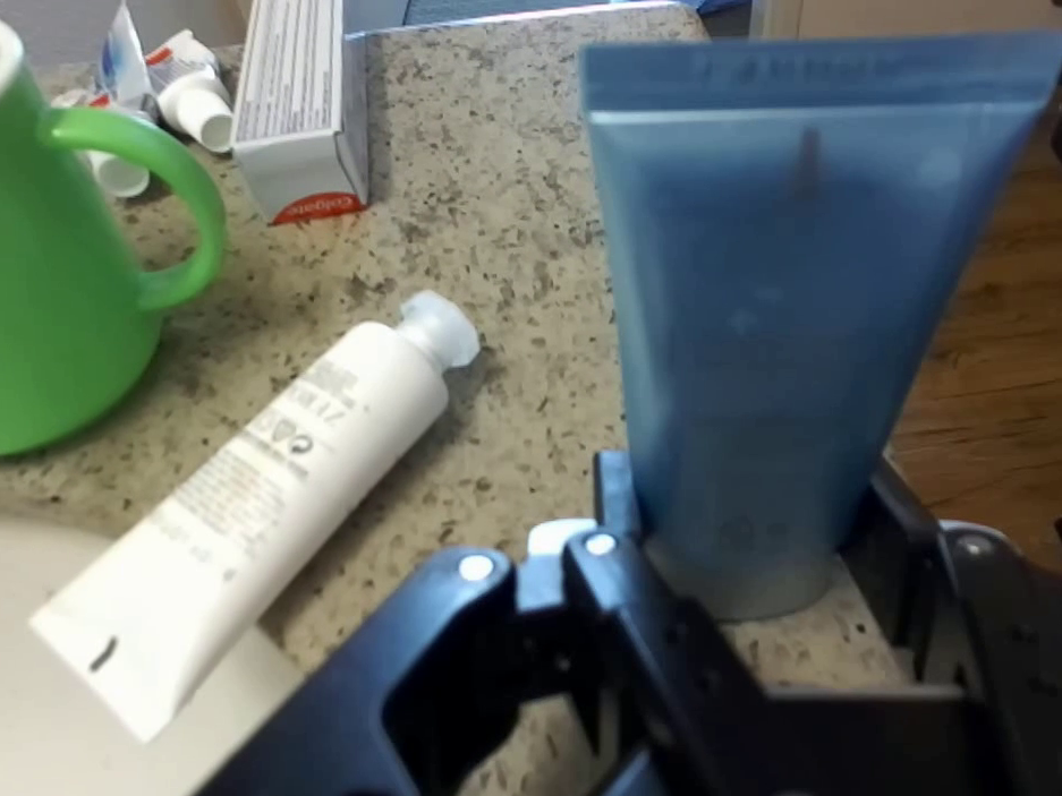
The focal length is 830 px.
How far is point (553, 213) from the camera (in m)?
0.270
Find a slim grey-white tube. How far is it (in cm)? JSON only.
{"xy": [258, 498], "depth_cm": 17.6}
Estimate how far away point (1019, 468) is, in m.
1.265
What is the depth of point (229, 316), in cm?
24.8
